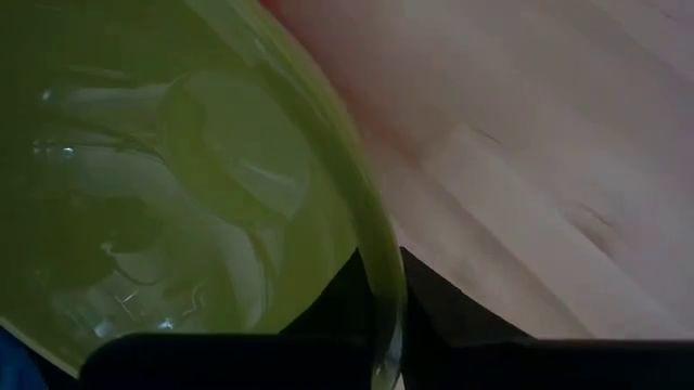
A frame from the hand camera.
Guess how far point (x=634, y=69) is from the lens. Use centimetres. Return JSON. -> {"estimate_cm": 18.7}
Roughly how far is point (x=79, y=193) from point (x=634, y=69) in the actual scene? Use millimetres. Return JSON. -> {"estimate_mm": 278}
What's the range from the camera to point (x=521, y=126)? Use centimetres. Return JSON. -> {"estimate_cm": 22.0}
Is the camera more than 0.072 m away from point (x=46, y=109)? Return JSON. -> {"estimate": true}
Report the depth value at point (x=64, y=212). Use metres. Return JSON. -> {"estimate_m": 0.148}
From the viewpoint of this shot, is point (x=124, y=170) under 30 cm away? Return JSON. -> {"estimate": true}
